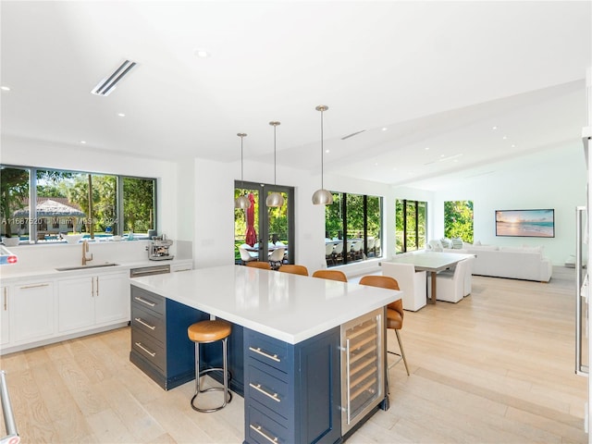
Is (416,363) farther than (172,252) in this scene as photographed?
No

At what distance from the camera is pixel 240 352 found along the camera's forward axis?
2766 millimetres

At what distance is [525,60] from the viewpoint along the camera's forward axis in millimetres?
2178

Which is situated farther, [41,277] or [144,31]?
[41,277]

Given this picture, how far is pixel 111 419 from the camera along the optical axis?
240 centimetres

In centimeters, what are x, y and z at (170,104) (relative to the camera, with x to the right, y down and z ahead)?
(-117, -110, 296)

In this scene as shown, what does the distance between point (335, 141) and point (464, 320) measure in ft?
11.1

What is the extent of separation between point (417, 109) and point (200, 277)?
2.80 meters

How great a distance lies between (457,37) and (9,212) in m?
5.16

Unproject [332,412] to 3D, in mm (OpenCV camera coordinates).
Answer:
(230, 1197, 1992)

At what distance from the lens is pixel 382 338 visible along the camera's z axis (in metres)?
2.42

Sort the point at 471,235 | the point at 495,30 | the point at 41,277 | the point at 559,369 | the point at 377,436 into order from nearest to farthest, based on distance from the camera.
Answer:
the point at 495,30 < the point at 377,436 < the point at 559,369 < the point at 41,277 < the point at 471,235

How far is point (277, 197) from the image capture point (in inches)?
151

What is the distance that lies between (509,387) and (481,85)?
2606mm

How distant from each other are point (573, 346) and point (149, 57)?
5.17m

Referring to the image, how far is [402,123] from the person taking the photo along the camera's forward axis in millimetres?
4934

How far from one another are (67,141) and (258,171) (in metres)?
2.99

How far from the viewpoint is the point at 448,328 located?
430 centimetres

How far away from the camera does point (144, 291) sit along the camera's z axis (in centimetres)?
303

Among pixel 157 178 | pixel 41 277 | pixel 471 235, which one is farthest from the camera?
pixel 471 235

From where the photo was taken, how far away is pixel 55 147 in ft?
14.0

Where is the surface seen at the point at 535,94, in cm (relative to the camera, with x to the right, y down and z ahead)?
(307, -163, 406)

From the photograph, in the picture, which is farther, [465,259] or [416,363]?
[465,259]
